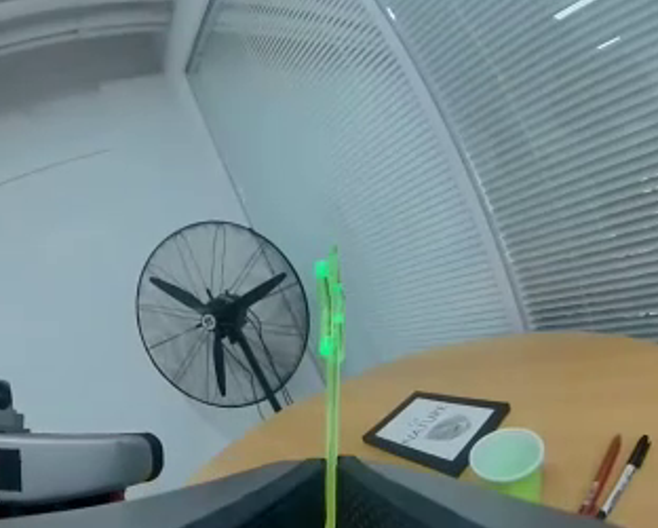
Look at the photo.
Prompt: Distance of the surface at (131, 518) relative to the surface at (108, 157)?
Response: 1.91m

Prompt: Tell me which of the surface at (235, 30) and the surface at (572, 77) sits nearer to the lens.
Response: The surface at (572, 77)

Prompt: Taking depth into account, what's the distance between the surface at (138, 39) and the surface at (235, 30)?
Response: 1.14m

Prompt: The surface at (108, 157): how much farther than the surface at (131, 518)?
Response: 1.42m

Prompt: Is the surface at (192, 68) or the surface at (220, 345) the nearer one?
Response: The surface at (220, 345)

